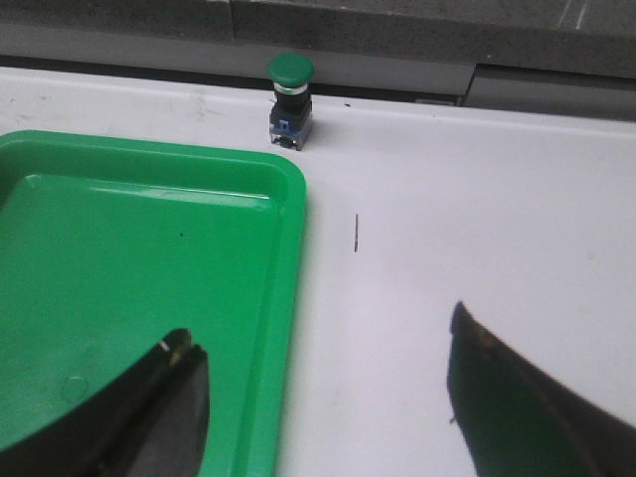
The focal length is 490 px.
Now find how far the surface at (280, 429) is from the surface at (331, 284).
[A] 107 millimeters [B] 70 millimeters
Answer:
[A]
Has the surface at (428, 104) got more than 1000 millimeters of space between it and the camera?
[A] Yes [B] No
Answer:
[B]
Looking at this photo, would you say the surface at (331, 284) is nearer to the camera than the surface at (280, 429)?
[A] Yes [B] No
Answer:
[B]
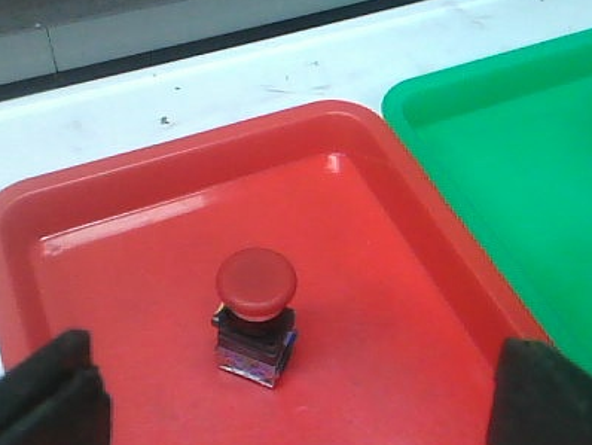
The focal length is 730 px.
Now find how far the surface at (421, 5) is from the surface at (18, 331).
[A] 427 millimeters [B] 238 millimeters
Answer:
[A]
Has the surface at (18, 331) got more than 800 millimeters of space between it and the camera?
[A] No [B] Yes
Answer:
[A]
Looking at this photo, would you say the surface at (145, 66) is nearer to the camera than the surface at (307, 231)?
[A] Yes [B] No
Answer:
[B]
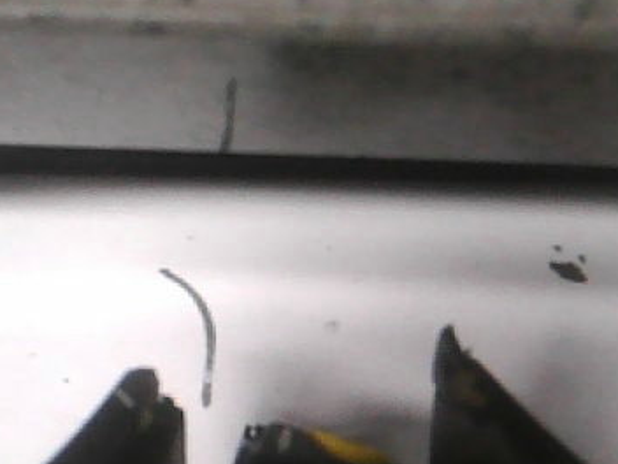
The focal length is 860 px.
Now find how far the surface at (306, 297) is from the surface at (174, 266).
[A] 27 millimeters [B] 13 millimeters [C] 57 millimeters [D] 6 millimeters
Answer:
[A]
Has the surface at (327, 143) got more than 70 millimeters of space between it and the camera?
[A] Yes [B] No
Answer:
[A]
